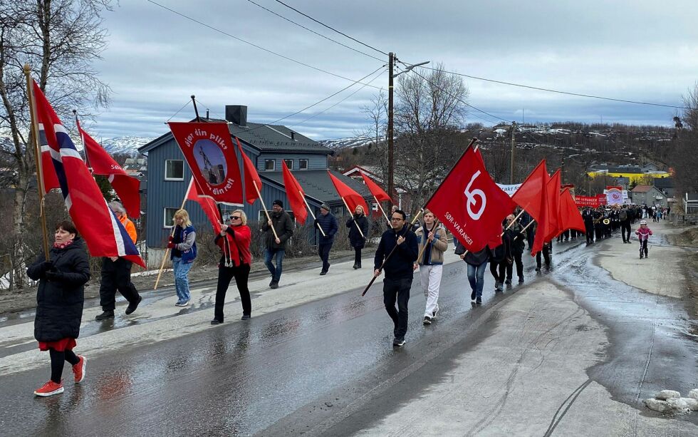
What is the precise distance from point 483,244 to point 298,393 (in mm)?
4823

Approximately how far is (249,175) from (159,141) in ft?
91.1

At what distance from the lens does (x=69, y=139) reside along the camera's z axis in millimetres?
7727

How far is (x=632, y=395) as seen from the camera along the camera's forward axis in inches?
273

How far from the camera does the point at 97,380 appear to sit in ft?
23.2

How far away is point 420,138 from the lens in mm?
45406

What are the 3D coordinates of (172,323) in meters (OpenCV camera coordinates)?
(-2.69, 1.60, 10.23)

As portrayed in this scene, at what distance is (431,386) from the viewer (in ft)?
23.4

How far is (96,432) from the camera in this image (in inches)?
218

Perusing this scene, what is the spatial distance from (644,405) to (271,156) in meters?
35.6

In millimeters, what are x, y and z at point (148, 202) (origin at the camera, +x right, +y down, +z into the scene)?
(-12149, -949, 40594)

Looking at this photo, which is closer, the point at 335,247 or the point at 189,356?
the point at 189,356

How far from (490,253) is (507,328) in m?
3.02

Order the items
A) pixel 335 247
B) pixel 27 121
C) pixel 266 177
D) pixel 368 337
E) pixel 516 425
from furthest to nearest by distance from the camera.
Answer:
1. pixel 266 177
2. pixel 335 247
3. pixel 27 121
4. pixel 368 337
5. pixel 516 425

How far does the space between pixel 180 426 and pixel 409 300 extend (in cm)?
764

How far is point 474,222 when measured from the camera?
1060cm

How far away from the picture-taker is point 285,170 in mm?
17859

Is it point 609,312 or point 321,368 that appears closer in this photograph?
point 321,368

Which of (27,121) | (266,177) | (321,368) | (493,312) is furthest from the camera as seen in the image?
(266,177)

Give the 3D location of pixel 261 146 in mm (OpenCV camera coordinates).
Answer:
(-5116, -4218, 39281)

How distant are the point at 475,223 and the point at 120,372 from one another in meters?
5.78

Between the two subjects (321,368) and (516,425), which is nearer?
(516,425)

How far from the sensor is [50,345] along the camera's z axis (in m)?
6.43
